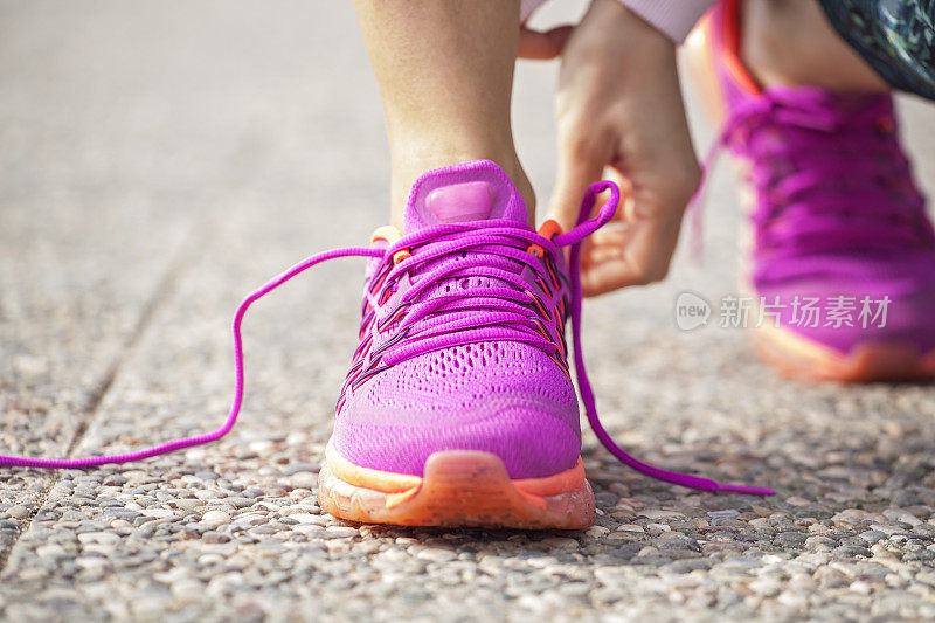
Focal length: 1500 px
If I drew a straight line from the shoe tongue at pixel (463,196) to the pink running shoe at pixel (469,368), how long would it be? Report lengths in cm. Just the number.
7.6
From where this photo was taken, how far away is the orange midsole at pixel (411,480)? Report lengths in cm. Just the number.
55.7
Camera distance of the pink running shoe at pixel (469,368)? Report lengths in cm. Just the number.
57.9
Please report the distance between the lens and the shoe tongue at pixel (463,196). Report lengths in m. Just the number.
0.612
